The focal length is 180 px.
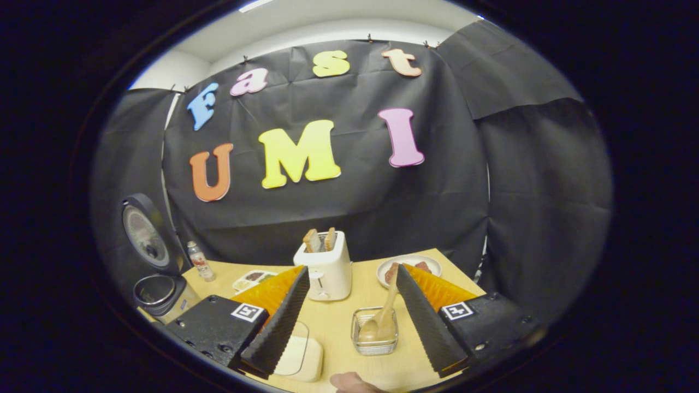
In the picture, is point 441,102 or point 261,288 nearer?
point 261,288

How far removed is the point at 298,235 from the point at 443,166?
75.4 cm

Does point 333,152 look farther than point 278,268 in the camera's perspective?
Yes

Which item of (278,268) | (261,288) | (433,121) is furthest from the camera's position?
(433,121)

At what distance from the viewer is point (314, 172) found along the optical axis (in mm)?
735

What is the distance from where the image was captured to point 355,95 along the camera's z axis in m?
0.710

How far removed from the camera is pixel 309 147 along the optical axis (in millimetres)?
727

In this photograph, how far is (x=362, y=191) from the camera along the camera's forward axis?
72.8cm

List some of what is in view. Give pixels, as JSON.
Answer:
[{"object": "chopstick holder", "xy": [374, 331]}]

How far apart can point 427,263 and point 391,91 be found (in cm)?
88.1

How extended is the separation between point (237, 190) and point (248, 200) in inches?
3.39

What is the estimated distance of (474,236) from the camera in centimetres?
76.8

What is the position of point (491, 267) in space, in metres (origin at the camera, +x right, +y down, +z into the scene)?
(0.821, 0.445, 0.703)

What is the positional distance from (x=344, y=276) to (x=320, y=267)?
0.267ft

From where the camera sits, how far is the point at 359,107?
2.344 ft

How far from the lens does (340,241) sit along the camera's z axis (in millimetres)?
497

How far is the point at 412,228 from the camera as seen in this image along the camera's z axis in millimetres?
758

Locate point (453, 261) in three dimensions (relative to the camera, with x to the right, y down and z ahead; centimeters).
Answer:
(56.9, 38.4, 79.6)
